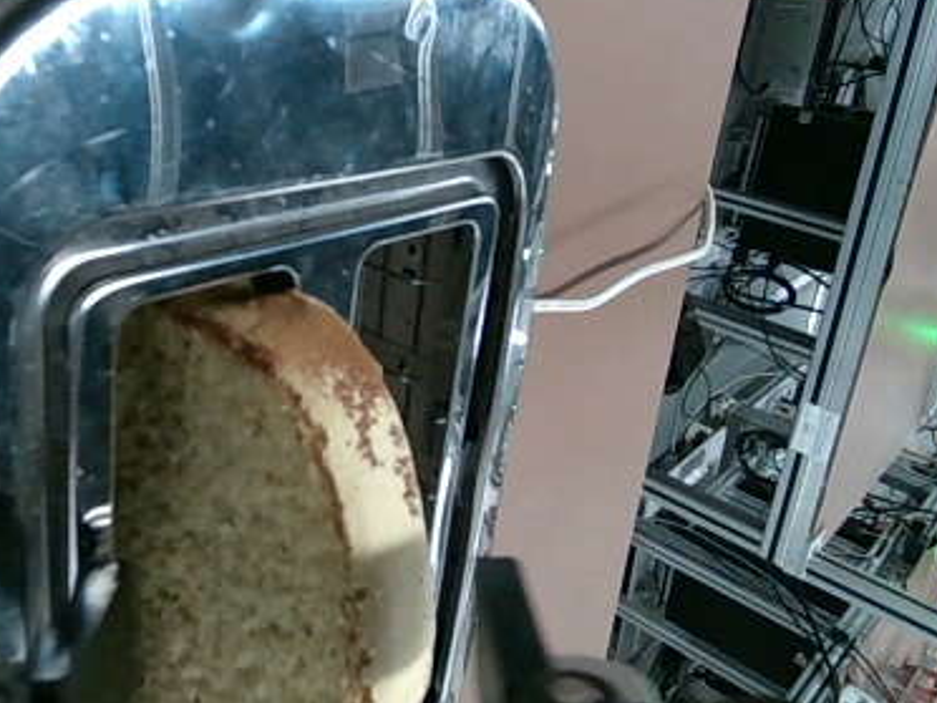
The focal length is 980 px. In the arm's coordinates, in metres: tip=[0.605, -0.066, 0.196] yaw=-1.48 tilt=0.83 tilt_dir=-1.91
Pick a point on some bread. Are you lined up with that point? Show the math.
Bread: pixel (270, 515)
Where the gripper would land if lowered straight down: (304, 603)
Gap right in the image: about -0.006 m
Gap up in the image: about 0.023 m
Image right, in the arm's axes = (cos(yaw), sin(yaw)) = (cos(-1.48), sin(-1.48)) = (0.091, -0.996)
Image up, in the arm's axes = (-sin(yaw), cos(yaw)) = (0.996, 0.091)
Move = gap right * image right + gap up * image up = -0.006 * (0.091, -0.996) + 0.023 * (0.996, 0.091) = (0.022, 0.008) m
Target = tip + move = (0.605, -0.066) + (0.022, 0.008) = (0.627, -0.058) m
Distance to move = sqrt(0.022^2 + 0.008^2) = 0.023 m
Lined up (within 0.02 m)? 0.023 >= 0.02, so no
